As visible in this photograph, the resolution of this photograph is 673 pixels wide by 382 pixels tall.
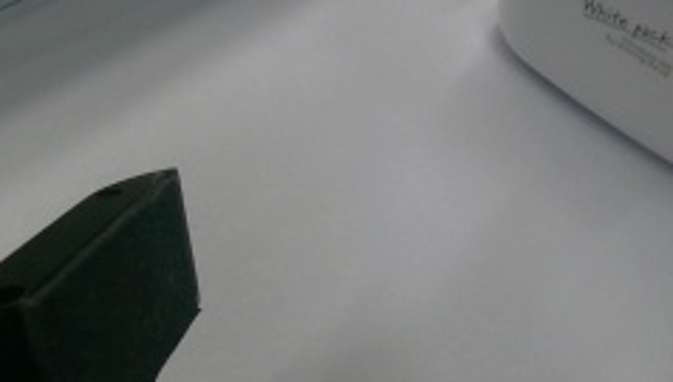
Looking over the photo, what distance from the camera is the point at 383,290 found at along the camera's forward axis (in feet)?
0.50

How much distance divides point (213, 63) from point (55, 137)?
0.163 ft

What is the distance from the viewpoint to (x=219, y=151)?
0.583 feet

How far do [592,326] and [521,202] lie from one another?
4.0 centimetres

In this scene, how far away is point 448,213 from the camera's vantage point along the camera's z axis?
166mm

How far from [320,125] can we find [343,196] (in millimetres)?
26

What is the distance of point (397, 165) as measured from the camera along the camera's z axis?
0.576 ft

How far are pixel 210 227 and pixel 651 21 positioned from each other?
12.5 cm

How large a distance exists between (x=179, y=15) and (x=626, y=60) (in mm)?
139

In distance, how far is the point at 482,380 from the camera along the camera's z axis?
0.14 meters

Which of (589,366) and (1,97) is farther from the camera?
(1,97)

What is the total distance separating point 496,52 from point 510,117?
2.9 cm

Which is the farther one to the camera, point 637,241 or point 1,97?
point 1,97

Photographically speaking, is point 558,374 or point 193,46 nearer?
point 558,374

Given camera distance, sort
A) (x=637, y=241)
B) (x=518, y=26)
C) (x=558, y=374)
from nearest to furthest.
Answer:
(x=558, y=374), (x=637, y=241), (x=518, y=26)

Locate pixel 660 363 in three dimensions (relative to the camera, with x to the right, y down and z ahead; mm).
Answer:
(80, 43, 141)

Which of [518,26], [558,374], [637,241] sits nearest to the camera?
[558,374]

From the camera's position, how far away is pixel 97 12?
0.21m

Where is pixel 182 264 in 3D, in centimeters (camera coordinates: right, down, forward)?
(-2.4, 1.2, 10.1)

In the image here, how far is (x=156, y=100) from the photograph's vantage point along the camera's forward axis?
0.19 m

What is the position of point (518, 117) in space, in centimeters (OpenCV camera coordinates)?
(5.7, -2.3, 18.6)

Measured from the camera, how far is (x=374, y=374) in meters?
0.14

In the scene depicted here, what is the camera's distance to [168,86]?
191 millimetres
